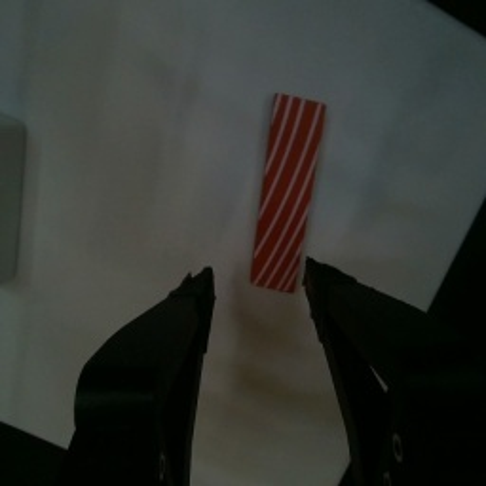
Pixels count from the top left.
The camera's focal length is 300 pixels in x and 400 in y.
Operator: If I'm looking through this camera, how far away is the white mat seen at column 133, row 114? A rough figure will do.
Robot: 15 centimeters
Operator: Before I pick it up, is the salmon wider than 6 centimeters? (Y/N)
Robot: N
